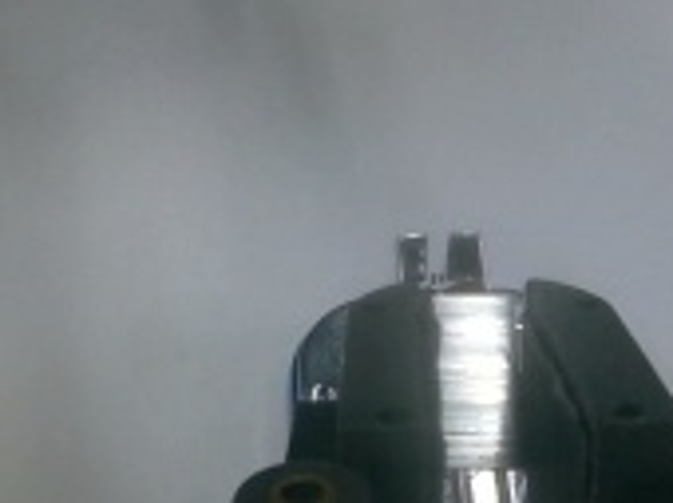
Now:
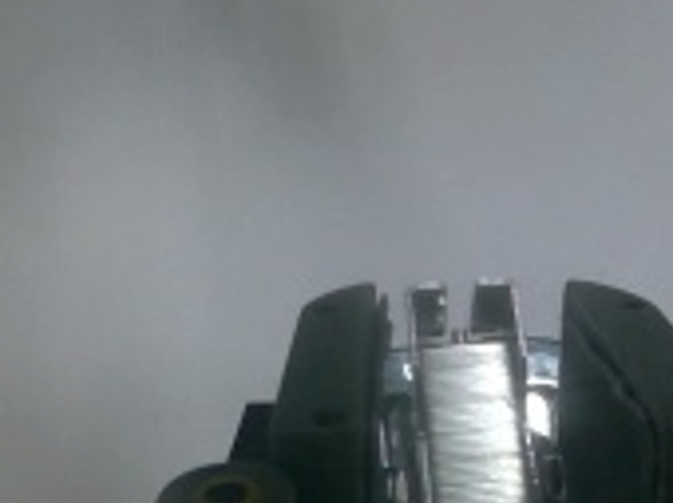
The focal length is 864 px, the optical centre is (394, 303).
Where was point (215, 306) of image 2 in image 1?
[226, 270]
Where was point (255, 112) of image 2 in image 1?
[259, 107]
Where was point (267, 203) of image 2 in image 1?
[270, 184]
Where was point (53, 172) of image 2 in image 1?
[81, 157]
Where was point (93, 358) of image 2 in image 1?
[120, 312]
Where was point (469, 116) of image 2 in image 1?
[446, 112]
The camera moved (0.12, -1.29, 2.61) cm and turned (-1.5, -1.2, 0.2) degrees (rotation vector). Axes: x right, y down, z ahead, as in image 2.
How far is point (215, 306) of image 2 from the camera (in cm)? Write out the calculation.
Match in image 1: (226, 270)
Lens distortion: small
With the camera's turn undone = (226, 270) rotated by (1.5, 1.2, -0.2) degrees = (244, 248)
Disparity in y = 248 − 306 = -58 px
Pixels from centre = 248 − 303 = -55 px
Depth = (focal length × move down − pixels from centre × move ahead) / disparity = (864 × (-1.29) − (-55) × 2.61) / (-58) = (-1114.56 − (-143.55)) / (-58) = -971.01 / (-58) = 16.7 cm
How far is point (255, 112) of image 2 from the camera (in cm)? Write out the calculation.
Match in image 1: (259, 107)
Lens distortion: small
With the camera's turn undone = (259, 107) rotated by (1.5, 1.2, -0.2) degrees = (276, 84)
Disparity in y = 84 − 112 = -28 px
Pixels from centre = 84 − 303 = -219 px
Depth = (focal length × move down − pixels from centre × move ahead) / disparity = (864 × (-1.29) − (-219) × 2.61) / (-28) = (-1114.56 − (-571.59)) / (-28) = -542.97 / (-28) = 19.4 cm
